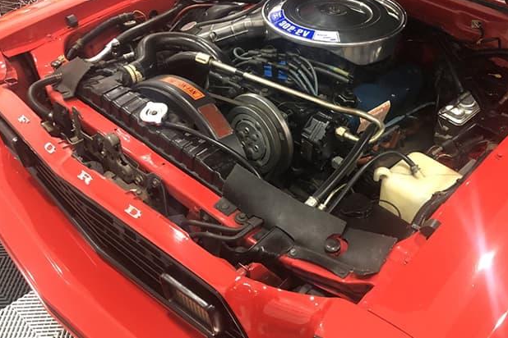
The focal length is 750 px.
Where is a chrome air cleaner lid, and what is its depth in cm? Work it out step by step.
Location: (336, 21)
Endpoints: (262, 10), (400, 29)
Size in the image = √((400 − 262)² + (29 − 10)²) = 139 px
True size ≈ 39.7 cm
Depth = focal length × true size / size in the image = 750 × 39.7 / 139 = 214.2 cm
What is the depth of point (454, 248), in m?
1.557
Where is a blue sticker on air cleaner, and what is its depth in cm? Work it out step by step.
Location: (300, 29)
Endpoints: (268, 16), (339, 41)
Size in the image = √((339 − 268)² + (41 − 16)²) = 75 px
True size ≈ 20.6 cm
Depth = focal length × true size / size in the image = 750 × 20.6 / 75 = 206.0 cm
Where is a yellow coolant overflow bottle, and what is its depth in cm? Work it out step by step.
Location: (413, 185)
Endpoints: (381, 197), (452, 169)
Size in the image = √((452 − 381)² + (197 − 169)²) = 76 px
True size ≈ 18.6 cm
Depth = focal length × true size / size in the image = 750 × 18.6 / 76 = 183.6 cm
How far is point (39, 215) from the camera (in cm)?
202.0
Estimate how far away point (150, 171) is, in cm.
183.6
